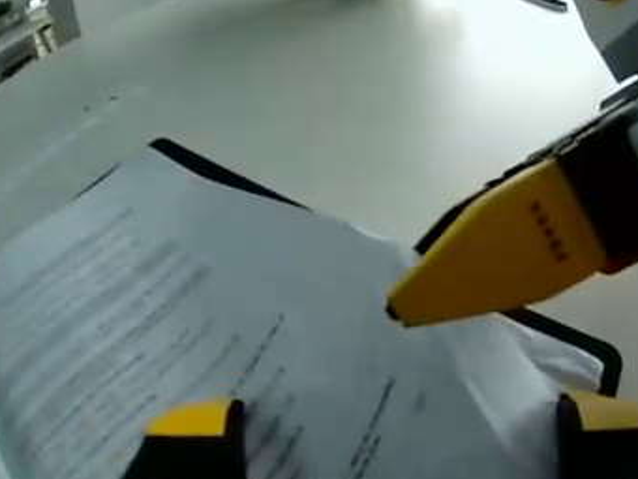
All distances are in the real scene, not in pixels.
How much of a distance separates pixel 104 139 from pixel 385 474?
32.5 cm

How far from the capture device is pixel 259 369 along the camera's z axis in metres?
0.137

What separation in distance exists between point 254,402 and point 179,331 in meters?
0.046

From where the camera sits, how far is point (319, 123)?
27.0 cm

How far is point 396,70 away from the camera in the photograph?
1.075ft

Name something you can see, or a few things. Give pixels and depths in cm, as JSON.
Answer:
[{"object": "sheet", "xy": [263, 391], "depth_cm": 13.1}]

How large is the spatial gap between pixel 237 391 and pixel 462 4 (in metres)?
0.630

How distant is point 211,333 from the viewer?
0.496 ft

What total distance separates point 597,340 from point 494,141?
151 mm

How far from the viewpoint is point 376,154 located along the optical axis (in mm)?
237

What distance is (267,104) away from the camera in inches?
11.81

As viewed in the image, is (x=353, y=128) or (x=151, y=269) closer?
(x=151, y=269)

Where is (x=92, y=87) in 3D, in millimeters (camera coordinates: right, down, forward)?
(-294, -180, 413)

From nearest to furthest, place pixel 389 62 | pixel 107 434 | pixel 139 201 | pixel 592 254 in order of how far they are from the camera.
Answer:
pixel 592 254
pixel 107 434
pixel 139 201
pixel 389 62

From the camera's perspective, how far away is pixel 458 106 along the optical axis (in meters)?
0.273

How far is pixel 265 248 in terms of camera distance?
18.0 cm

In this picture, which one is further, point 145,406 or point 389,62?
point 389,62

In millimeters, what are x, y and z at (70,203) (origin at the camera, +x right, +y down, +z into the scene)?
(-173, -21, 232)
